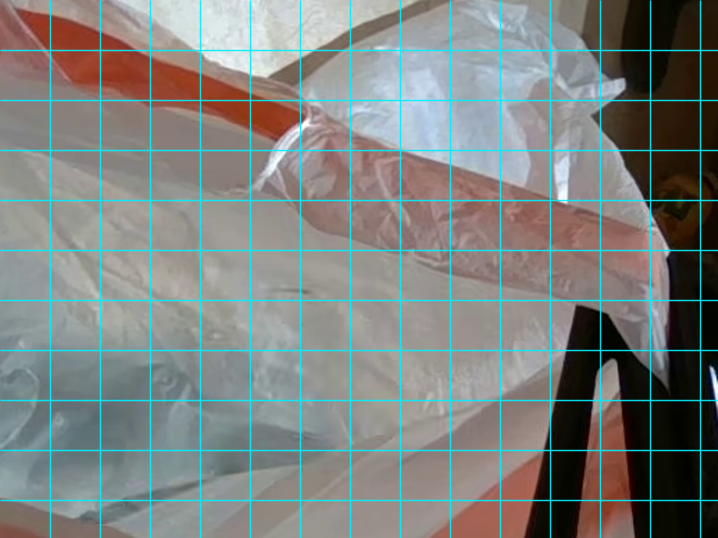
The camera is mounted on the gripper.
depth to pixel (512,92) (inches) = 27
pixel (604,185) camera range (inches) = 24
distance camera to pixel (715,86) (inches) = 42
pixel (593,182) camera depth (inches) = 24
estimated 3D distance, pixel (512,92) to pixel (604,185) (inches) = 5
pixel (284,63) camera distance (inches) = 27
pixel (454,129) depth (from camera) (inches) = 26
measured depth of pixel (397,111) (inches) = 26
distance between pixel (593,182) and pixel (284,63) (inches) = 9
